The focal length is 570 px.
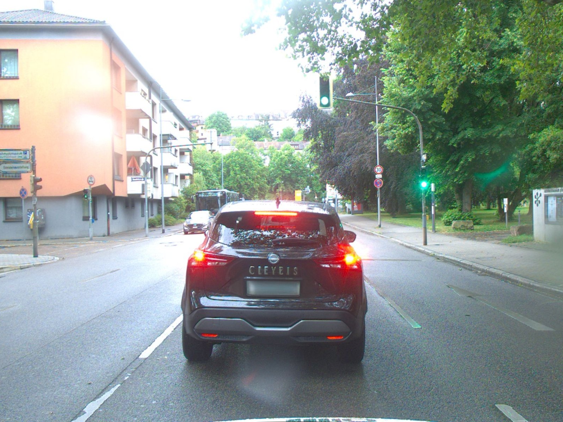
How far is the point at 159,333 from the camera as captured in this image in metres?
7.17

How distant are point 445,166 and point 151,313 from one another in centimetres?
2917

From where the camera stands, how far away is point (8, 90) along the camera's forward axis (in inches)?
1316

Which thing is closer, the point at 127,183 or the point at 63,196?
the point at 63,196

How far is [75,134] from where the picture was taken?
33.7 meters

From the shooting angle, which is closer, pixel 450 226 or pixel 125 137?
pixel 450 226

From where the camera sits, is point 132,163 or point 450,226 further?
point 132,163

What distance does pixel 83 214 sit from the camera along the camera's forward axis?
113 ft

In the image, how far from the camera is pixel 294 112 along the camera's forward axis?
64111 millimetres

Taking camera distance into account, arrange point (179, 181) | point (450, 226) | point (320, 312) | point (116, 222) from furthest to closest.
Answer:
point (179, 181) → point (116, 222) → point (450, 226) → point (320, 312)

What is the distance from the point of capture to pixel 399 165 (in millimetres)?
54226

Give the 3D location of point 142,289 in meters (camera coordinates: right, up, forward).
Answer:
(-2.74, -1.47, 11.33)

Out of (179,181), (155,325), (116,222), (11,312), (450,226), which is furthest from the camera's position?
(179,181)

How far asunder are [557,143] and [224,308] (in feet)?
86.2

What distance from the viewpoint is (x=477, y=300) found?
9676 mm

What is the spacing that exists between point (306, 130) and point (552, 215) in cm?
4760

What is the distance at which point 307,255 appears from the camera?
5123 mm

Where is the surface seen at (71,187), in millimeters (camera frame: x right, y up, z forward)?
(-12239, 1301, 33692)

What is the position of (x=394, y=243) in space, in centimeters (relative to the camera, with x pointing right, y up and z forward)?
(494, -136, 2470)

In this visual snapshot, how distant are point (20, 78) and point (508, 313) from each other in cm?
3239

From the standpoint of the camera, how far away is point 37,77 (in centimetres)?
3357

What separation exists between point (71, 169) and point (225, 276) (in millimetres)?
31023

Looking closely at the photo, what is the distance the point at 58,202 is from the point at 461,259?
25.2 meters
